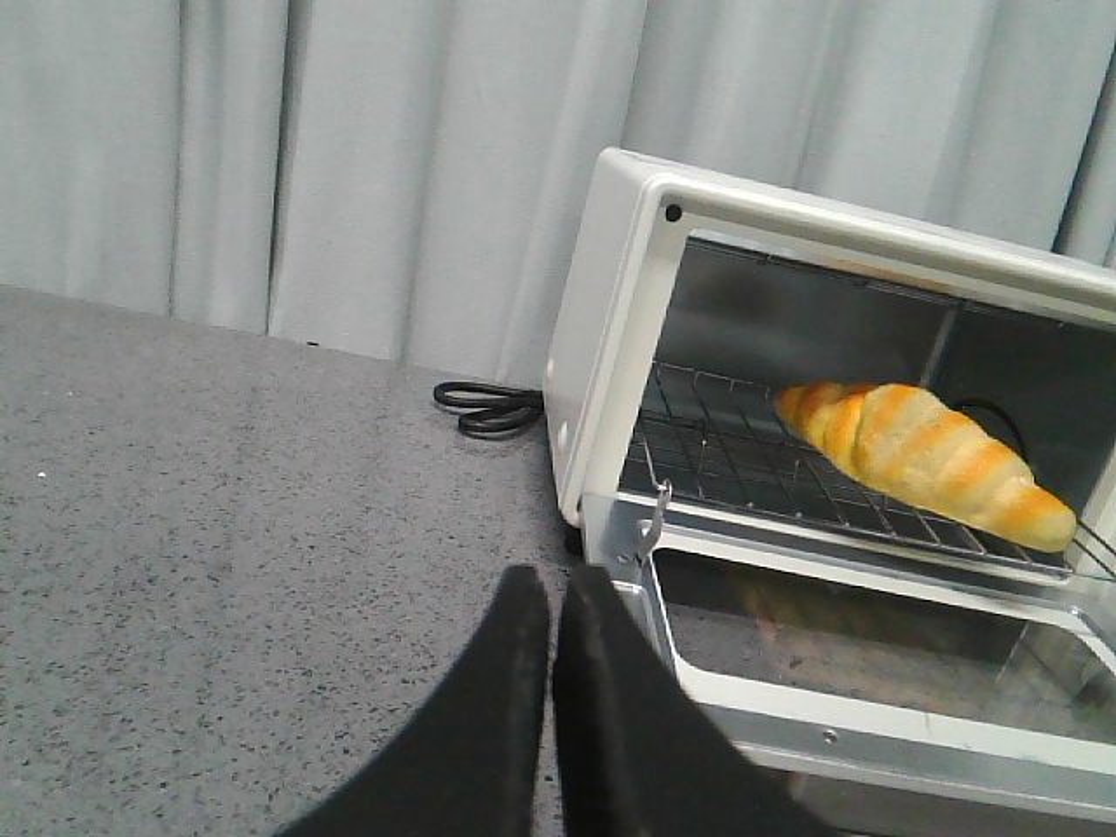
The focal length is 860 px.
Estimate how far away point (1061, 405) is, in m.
0.507
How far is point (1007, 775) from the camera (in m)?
0.311
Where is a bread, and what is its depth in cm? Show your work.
Pixel: (893, 436)
Endpoints: (908, 503), (948, 408)
Size in pixels = √((948 - 908)² + (503 - 408)²) = 103 px
Real size ≈ 5.3 cm
Depth = focal length × real size / size in pixels = 860 × 5.3 / 103 = 44.3 cm
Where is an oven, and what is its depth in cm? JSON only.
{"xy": [912, 663], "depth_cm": 43.3}
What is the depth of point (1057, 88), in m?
0.694
